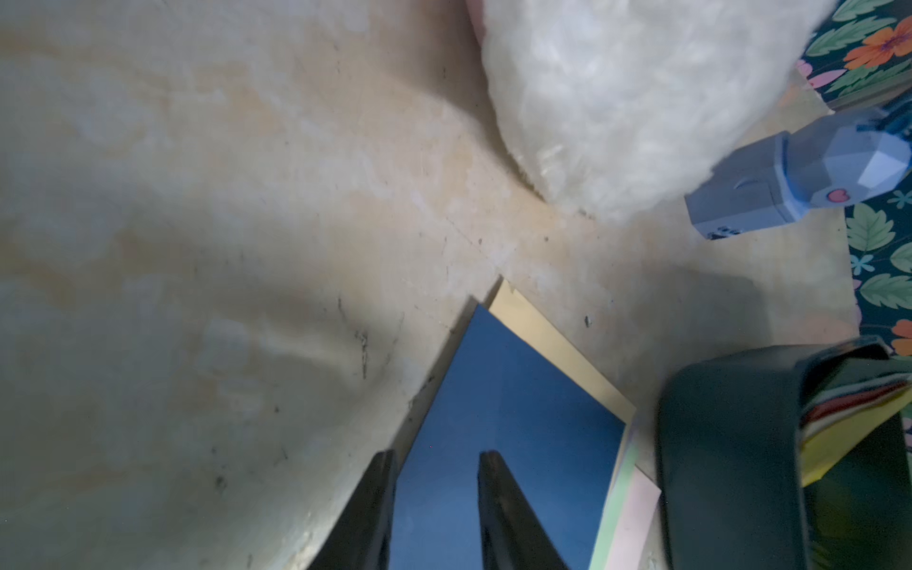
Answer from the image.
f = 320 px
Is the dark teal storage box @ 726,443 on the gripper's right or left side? Right.
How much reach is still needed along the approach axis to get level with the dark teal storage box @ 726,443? Approx. 5.1 centimetres.
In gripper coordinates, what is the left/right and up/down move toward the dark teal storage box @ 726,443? 15.0 centimetres right, then 5.6 centimetres down.
